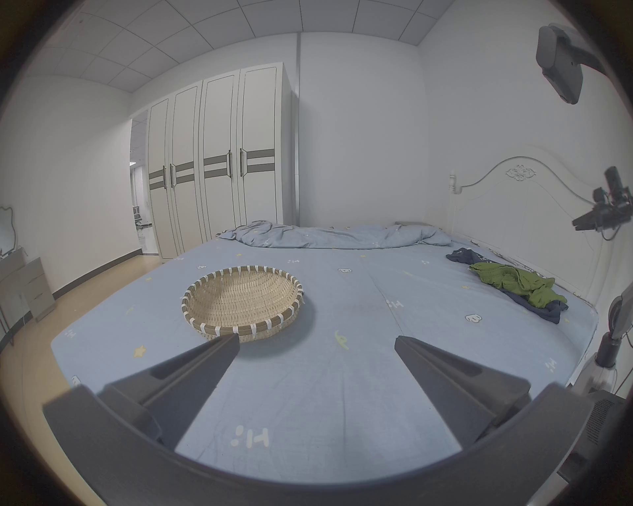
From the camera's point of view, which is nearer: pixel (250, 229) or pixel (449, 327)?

That's pixel (449, 327).

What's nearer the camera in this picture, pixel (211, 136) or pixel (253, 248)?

Pixel (253, 248) sits closer.

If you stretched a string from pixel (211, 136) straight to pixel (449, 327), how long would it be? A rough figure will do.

About 1938 millimetres apart.

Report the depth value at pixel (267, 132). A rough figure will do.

I'd say 1183 millimetres.

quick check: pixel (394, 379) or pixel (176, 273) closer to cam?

It looks like pixel (394, 379) is nearer.

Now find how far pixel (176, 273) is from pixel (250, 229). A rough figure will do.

Close to 565 millimetres.

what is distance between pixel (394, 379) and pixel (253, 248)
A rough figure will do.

Somewhere around 863 millimetres.

